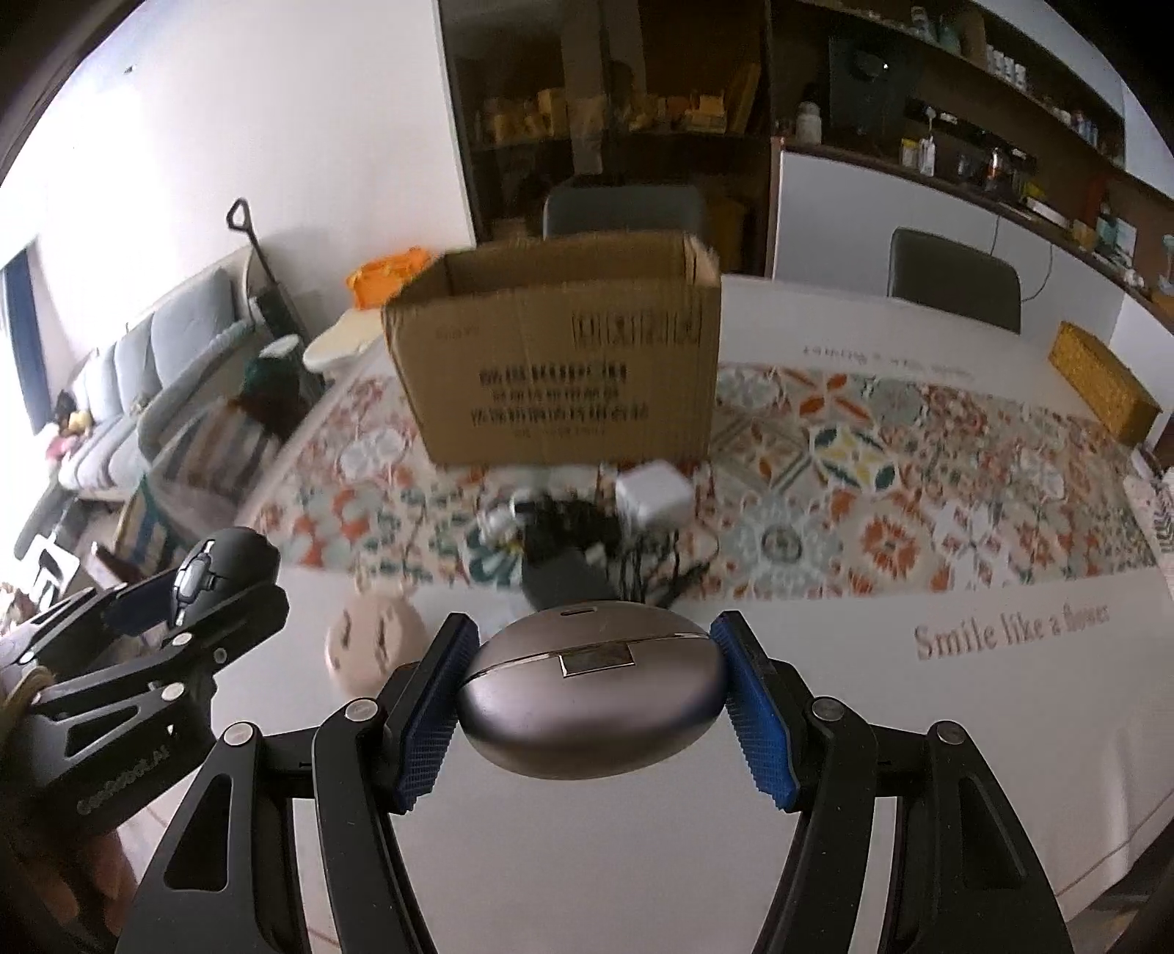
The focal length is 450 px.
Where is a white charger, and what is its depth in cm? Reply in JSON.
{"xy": [654, 494], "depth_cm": 29.9}
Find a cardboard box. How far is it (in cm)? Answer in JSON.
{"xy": [577, 349], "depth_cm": 27.3}
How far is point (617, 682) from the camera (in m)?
0.080
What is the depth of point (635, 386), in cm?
29.1
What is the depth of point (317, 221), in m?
1.313
